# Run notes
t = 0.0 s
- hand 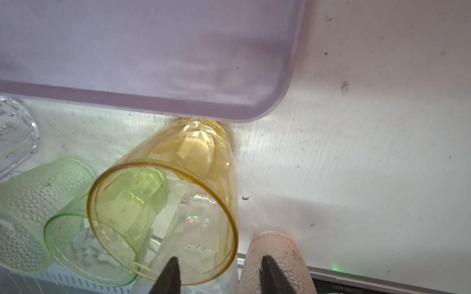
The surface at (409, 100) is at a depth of 16cm.
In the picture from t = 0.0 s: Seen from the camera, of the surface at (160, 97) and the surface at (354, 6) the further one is the surface at (160, 97).
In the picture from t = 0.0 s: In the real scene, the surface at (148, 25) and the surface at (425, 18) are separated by 18cm, point to point.
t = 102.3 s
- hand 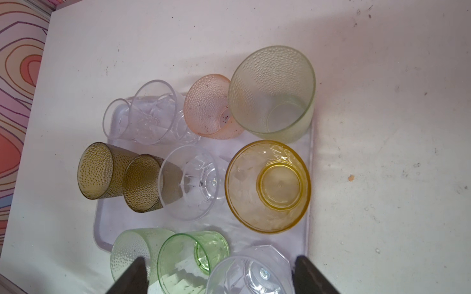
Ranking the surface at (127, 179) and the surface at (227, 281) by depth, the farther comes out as the surface at (127, 179).
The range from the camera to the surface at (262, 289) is 28cm.
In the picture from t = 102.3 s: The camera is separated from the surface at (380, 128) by 27cm.
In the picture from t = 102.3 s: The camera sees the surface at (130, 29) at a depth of 46cm.
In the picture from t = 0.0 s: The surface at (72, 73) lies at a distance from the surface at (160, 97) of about 7cm.
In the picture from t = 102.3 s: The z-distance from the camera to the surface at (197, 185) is 33cm.
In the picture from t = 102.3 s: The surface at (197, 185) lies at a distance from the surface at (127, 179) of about 10cm.
